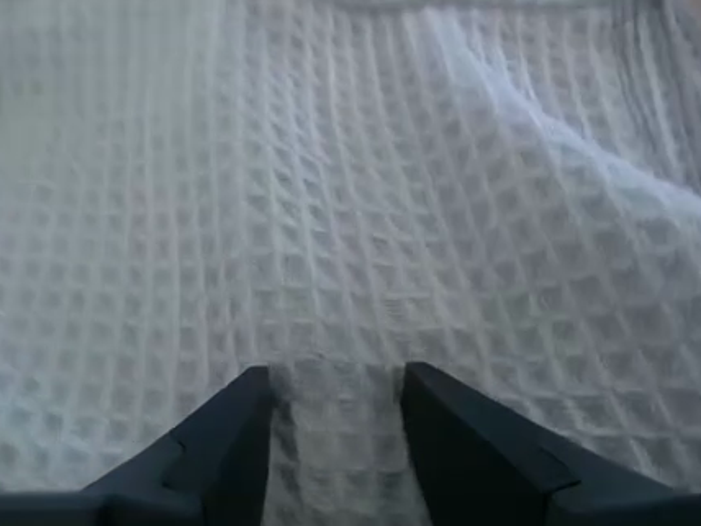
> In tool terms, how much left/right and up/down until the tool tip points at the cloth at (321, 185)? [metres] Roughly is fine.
Approximately 0.00 metres left and 0.04 metres up.
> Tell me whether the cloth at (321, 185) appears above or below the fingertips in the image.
The cloth at (321, 185) appears above the fingertips in the image.
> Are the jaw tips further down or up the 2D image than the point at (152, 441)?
The jaw tips are further up in the 2D image.
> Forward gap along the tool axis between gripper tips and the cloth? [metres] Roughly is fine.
0.04 metres along the approach axis.
